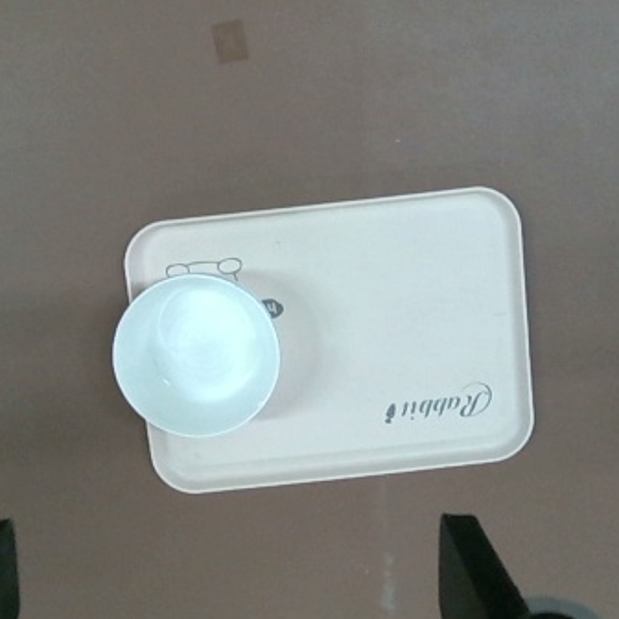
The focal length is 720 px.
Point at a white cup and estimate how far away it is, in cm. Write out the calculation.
Location: (194, 354)
Edge pixels: (113, 355), (279, 355)
Apparent span = 279 - 113 = 166 px
True span ≈ 12.0 cm
Depth = focal length × true span / apparent span = 720 × 12.0 / 166 = 52.0 cm
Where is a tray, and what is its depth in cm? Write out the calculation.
Location: (391, 297)
Edge pixels: (317, 204), (347, 476)
Apparent span = √((347 - 317)² + (476 - 204)²) = 274 px
True span ≈ 22.0 cm
Depth = focal length × true span / apparent span = 720 × 22.0 / 274 = 57.8 cm
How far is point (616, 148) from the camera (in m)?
0.547
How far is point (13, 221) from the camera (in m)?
0.556
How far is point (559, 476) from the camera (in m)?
0.580
